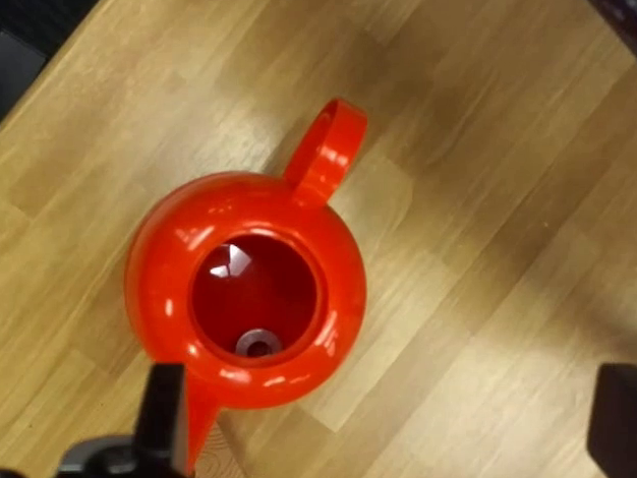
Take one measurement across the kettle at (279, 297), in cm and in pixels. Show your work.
True size ≈ 9.6 cm
Edges: (210, 175), (325, 379)
Size in the image = √((325 − 210)² + (379 − 175)²) = 234 px
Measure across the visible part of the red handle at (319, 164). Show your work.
True size ≈ 4.2 cm
Edges: (297, 203), (353, 106)
Size in the image = √((353 − 297)² + (203 − 106)²) = 112 px
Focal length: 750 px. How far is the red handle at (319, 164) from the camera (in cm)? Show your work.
Distance from the camera = focal length × true size ÷ size in the image = 750 × 4.2 ÷ 112 = 28.1 cm
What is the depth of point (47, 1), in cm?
100.2
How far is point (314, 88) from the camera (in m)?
0.37
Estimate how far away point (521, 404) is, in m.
0.40
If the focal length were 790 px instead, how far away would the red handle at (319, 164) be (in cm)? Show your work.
Distance from the camera = focal length × true size ÷ size in the image = 790 × 4.2 ÷ 112 = 29.6 cm
